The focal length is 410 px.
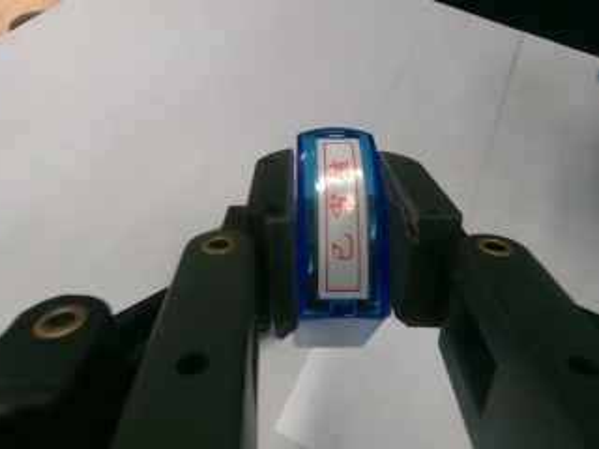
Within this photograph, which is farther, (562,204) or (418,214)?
(562,204)

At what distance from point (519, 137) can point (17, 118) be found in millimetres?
384

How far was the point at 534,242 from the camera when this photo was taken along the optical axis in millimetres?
278

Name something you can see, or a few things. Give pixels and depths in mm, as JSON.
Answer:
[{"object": "blue stamp", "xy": [337, 232], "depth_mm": 99}]

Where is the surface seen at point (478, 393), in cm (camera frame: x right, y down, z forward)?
(3.2, 3.0, 7.2)

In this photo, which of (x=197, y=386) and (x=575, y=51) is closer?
(x=197, y=386)

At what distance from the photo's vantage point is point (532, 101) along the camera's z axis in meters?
0.362

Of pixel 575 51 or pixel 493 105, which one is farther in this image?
pixel 575 51

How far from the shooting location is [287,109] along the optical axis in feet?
1.053

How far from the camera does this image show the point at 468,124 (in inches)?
13.23

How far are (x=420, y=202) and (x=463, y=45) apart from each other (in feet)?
1.246

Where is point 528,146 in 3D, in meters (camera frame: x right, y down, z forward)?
(0.190, -0.064, 0.331)

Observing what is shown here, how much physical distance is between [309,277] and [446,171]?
0.239 metres

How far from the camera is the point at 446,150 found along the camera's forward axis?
0.317m

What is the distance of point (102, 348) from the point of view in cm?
6.1

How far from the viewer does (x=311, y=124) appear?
1.032 feet

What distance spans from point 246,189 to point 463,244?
0.684 feet

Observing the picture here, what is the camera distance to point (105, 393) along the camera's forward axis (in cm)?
6.2
